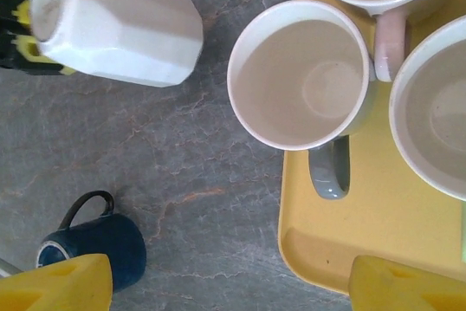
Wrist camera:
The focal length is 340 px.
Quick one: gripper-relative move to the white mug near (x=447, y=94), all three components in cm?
right: 14.6, up: 0.3 and forward: 15.0
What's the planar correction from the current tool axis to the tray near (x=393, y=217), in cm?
right: 12.3 and down: 8.9
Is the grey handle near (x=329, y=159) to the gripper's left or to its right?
right
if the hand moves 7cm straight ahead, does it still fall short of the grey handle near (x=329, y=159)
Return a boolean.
True
